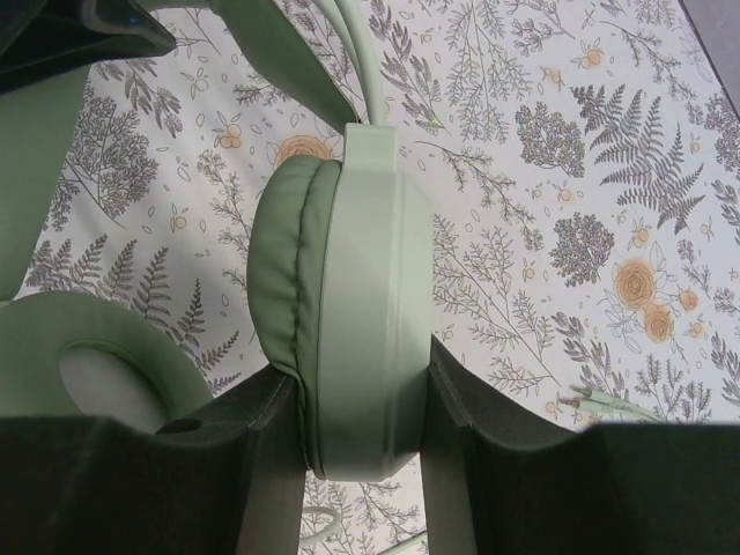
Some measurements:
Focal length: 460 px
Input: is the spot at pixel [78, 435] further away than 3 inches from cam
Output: No.
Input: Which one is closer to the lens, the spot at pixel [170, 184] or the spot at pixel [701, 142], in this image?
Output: The spot at pixel [170, 184].
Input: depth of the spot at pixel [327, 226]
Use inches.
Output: 4.3 inches.
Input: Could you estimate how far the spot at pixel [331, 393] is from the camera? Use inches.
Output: 4.2 inches.
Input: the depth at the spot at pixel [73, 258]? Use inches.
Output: 11.2 inches.
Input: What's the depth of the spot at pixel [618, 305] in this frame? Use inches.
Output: 14.8 inches.
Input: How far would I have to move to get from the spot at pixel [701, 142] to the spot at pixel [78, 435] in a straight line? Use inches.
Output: 19.9 inches.
